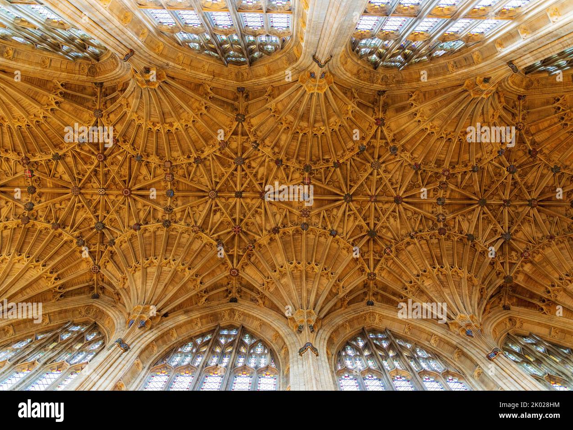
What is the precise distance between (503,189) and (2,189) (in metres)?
24.7

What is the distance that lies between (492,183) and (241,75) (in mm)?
13680

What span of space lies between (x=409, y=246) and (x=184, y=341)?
1169 centimetres

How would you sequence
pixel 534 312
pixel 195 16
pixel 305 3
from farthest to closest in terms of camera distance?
pixel 534 312 > pixel 195 16 > pixel 305 3

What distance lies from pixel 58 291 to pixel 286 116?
1330 centimetres

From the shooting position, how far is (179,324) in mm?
16062

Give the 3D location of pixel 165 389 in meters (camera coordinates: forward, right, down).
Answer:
(12.63, -4.08, 5.84)

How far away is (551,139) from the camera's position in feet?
59.2

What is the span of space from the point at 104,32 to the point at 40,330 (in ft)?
39.8

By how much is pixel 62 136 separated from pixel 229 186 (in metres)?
8.16

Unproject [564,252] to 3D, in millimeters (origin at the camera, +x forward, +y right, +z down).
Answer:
(18395, 13673, 1834)

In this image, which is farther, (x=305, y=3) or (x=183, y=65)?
(x=183, y=65)

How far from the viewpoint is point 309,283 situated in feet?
58.7

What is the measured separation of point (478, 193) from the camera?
1933cm

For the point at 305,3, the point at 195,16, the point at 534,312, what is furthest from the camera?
the point at 534,312

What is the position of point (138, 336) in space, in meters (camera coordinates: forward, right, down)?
(14.43, -5.66, 4.66)

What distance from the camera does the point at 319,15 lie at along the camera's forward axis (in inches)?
452

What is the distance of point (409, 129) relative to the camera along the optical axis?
18273mm

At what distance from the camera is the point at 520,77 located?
15.9 m

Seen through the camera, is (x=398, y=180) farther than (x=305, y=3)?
Yes

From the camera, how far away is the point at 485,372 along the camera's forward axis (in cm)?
1273

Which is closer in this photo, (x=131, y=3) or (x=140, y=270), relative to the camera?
(x=131, y=3)

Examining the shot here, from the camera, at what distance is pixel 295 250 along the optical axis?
62.6 ft
